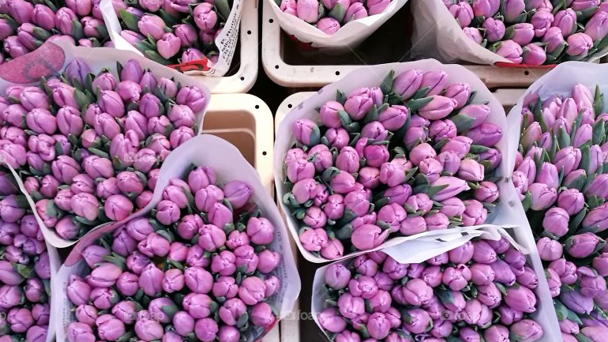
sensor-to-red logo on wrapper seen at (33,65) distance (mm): 806
